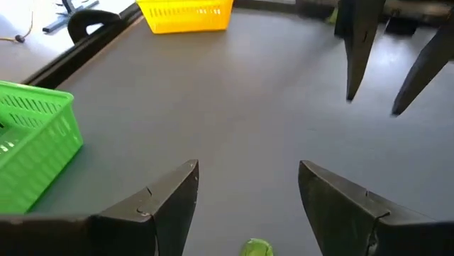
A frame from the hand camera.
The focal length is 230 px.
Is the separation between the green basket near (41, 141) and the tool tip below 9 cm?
No
